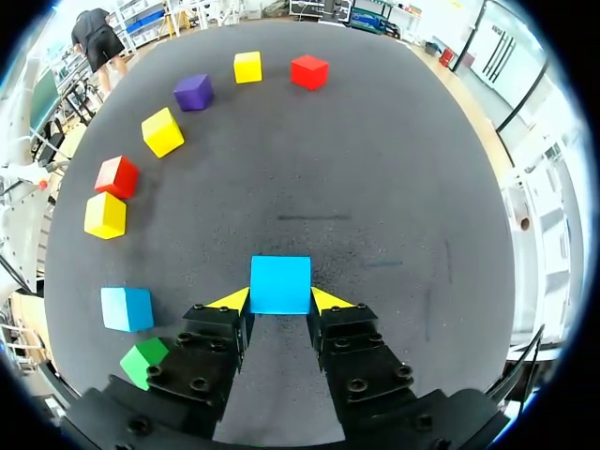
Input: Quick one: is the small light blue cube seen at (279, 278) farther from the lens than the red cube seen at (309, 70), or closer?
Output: Closer.
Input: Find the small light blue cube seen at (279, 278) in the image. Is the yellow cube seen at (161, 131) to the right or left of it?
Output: Left.
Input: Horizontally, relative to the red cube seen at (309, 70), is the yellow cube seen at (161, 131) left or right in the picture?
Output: Left.
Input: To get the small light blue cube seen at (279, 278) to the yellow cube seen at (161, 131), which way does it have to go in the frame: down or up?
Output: Up.
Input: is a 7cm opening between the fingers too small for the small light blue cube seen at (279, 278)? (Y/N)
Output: N.
